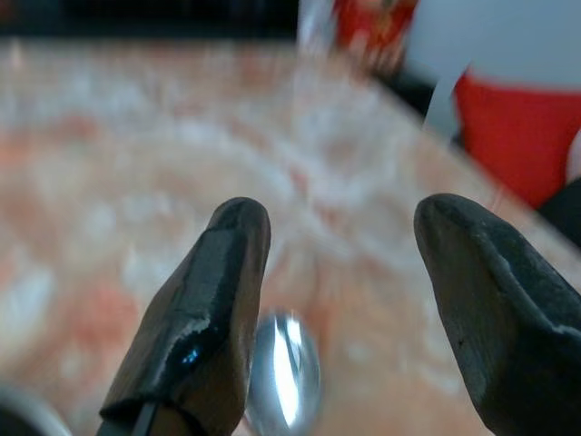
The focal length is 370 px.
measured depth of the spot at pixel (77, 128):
40 centimeters
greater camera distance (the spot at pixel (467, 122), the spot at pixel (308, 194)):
the spot at pixel (467, 122)
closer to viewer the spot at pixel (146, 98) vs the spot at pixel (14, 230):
the spot at pixel (14, 230)
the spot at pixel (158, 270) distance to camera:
24 centimeters
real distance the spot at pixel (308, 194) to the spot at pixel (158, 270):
15 centimeters
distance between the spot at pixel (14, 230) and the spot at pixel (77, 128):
18 centimeters
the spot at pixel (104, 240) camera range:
26 centimeters
